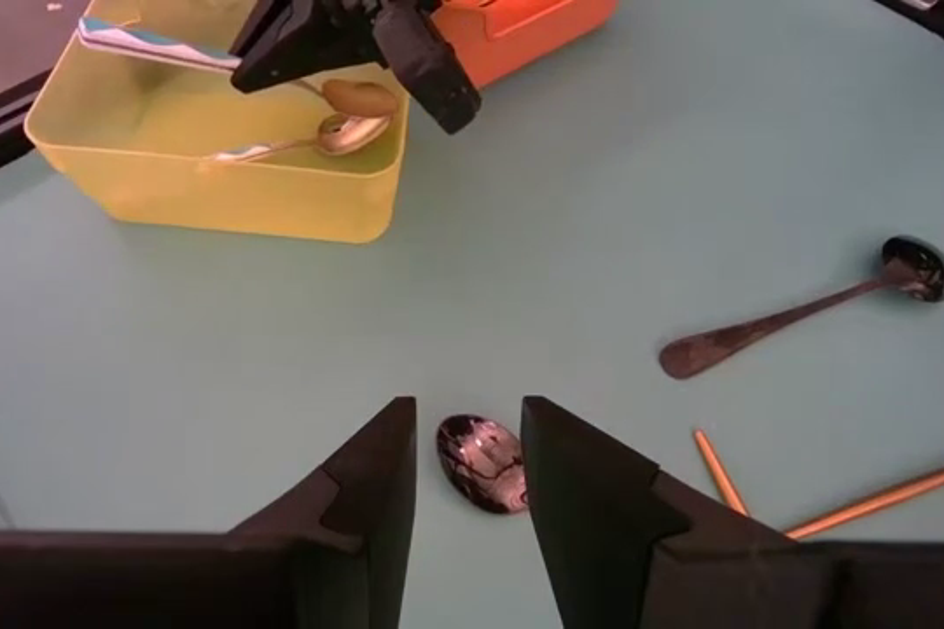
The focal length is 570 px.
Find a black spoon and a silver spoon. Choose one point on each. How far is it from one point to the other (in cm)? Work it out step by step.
Black spoon: at (805, 315), depth ≈ 31.4 cm
Silver spoon: at (483, 463), depth ≈ 25.4 cm
Difference across the image ≈ 19.9 cm
Depth difference = 31.4 - 25.4 = 6.0 cm
Distance = √(difference across the image² + depth difference²) = √(19.9² + 6.0²) = 20.8 cm
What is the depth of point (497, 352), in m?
0.299
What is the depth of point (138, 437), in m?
0.270
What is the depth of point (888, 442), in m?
0.284
